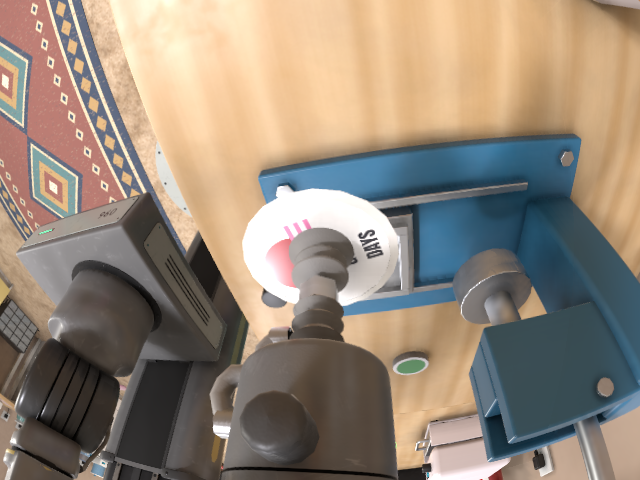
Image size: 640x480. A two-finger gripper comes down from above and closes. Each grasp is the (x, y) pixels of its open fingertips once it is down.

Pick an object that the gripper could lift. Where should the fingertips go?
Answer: [[385, 365], [434, 356]]

